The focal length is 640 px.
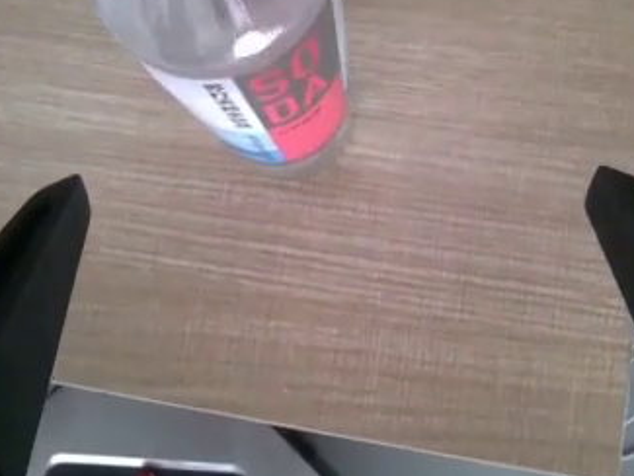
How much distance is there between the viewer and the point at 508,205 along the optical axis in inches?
11.26

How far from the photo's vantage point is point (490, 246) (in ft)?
0.935

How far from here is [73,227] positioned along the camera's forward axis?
0.357ft

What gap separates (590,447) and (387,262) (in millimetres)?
115

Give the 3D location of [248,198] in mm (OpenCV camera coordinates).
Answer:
(-32, -18, 293)

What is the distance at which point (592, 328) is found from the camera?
0.916 ft

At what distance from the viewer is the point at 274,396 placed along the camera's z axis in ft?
0.934

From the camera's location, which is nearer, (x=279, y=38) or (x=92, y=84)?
(x=279, y=38)

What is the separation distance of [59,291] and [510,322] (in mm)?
220

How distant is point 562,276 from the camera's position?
11.10 inches

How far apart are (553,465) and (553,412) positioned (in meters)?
0.022

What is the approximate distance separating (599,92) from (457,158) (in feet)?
0.228

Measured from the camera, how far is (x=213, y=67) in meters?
0.139

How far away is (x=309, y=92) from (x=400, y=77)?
0.127 meters

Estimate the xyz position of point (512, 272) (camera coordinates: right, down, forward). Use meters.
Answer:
(0.085, 0.015, 0.283)

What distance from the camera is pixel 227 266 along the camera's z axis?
291 millimetres

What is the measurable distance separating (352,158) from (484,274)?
78mm

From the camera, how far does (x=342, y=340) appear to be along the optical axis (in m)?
0.285

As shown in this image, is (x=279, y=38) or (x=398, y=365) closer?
(x=279, y=38)

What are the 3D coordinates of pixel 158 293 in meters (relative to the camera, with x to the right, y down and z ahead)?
(-0.073, 0.026, 0.291)

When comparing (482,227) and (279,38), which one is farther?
(482,227)
